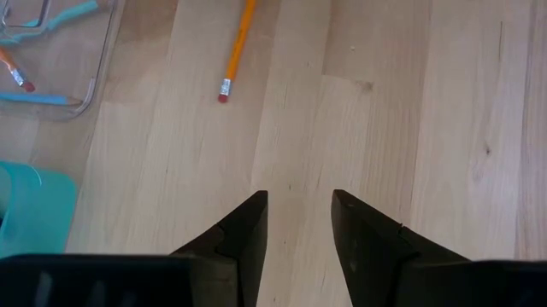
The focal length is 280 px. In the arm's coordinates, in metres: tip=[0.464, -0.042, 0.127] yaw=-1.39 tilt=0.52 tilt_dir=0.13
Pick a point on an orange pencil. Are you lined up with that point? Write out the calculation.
Orange pencil: at (232, 59)
Going straight down, the gripper lands at: (284, 204)
Error right in the image ≈ -0.046 m
Error up in the image ≈ 0.127 m
Image right, in the arm's axes = (cos(yaw), sin(yaw)) = (cos(-1.39), sin(-1.39)) = (0.180, -0.984)
Image up, in the arm's axes = (-sin(yaw), cos(yaw)) = (0.984, 0.180)
Move = error right × image right + error up × image up = -0.046 × (0.180, -0.984) + 0.127 × (0.984, 0.180) = (0.117, 0.068) m
Target = tip + move = (0.464, -0.042) + (0.117, 0.068) = (0.581, 0.026) m
Length of the move = √(0.117² + 0.068²) = 0.135 m
Lined up (within 0.02 m)? 0.135 ≥ 0.02, so no
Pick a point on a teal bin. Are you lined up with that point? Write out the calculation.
Teal bin: at (37, 190)
Going straight down, the gripper lands at: (284, 204)
Error right in the image ≈ -0.170 m
Error up in the image ≈ 0.009 m
Image right, in the arm's axes = (cos(yaw), sin(yaw)) = (cos(-1.39), sin(-1.39)) = (0.180, -0.984)
Image up, in the arm's axes = (-sin(yaw), cos(yaw)) = (0.984, 0.180)
Move = error right × image right + error up × image up = -0.170 × (0.180, -0.984) + 0.009 × (0.984, 0.180) = (-0.022, 0.169) m
Target = tip + move = (0.464, -0.042) + (-0.022, 0.169) = (0.442, 0.127) m
Length of the move = √((-0.022)² + 0.169²) = 0.170 m
Lined up (within 0.02 m)? 0.170 ≥ 0.02, so no
